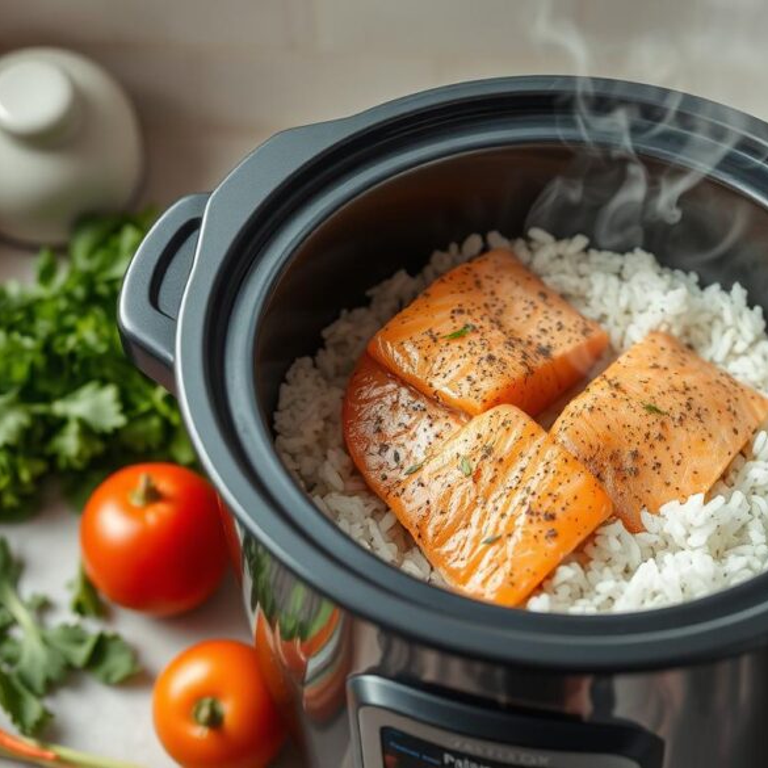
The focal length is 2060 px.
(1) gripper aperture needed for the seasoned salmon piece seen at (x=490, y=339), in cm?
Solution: 6.7cm
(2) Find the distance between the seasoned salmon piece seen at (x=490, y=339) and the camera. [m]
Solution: 0.861m
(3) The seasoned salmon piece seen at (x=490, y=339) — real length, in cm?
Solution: 9.9cm
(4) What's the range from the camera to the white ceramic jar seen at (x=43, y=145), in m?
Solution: 1.043m
